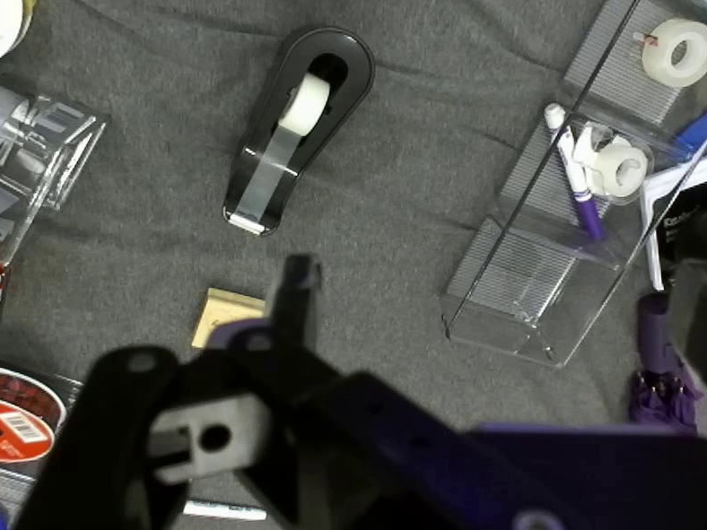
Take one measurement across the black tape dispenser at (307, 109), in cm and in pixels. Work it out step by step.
Real span ≈ 16.2 cm
Edge pixels: (254, 233), (342, 30)
Apparent span = √((342 − 254)² + (233 − 30)²) = 221 px
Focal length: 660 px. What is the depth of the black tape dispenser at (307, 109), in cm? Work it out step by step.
Depth = focal length × real span / apparent span = 660 × 16.2 / 221 = 48.4 cm
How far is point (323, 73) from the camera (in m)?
0.468
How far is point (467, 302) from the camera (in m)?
0.639
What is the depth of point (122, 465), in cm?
8.5
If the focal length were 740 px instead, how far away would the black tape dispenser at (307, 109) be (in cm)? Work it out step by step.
Depth = focal length × real span / apparent span = 740 × 16.2 / 221 = 54.2 cm
